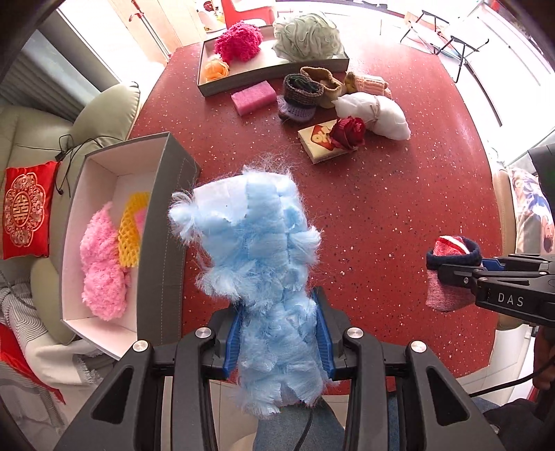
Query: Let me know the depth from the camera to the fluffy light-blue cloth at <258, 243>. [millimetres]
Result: 88 mm.
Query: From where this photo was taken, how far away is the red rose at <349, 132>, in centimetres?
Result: 22.7 cm.
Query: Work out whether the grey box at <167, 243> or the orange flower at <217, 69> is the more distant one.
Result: The orange flower.
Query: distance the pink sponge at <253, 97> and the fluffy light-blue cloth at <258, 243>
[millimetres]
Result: 313 mm.
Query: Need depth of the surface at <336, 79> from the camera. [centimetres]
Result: 31.3 cm.
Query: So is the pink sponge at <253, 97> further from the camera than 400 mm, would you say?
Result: No.
